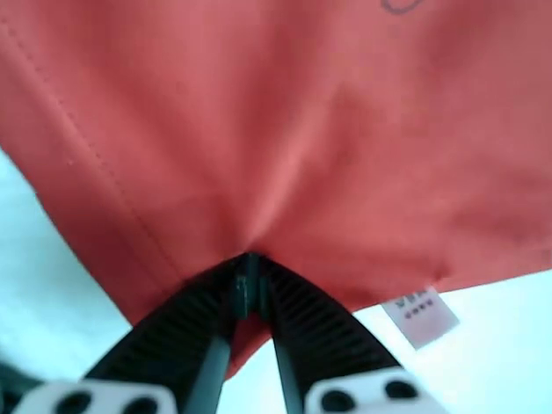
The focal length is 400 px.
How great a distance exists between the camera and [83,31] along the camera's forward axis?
91mm

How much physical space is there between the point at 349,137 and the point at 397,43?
1.08 inches

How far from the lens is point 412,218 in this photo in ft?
0.437

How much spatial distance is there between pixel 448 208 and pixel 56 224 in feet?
0.393

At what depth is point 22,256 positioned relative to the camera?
106 millimetres

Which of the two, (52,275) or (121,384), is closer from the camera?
(121,384)

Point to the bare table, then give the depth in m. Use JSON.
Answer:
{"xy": [485, 349], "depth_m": 0.155}

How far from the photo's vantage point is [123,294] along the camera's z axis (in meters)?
0.116

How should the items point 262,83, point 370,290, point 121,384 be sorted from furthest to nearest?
point 370,290
point 262,83
point 121,384

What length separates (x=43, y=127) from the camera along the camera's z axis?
95mm

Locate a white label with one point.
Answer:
(419, 315)

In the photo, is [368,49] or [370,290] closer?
[368,49]

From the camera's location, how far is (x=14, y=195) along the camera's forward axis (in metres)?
0.099

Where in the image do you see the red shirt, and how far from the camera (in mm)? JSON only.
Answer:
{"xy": [283, 128], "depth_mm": 110}

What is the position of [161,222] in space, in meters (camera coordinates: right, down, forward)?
(-0.033, 0.005, 0.114)

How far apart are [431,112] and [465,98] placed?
11 mm

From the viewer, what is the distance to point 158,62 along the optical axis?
0.097 metres

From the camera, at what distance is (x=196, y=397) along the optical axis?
8.0cm

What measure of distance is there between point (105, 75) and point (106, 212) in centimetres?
3.6

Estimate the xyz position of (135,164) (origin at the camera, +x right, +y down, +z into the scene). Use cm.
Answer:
(-3.7, -1.1, 10.6)
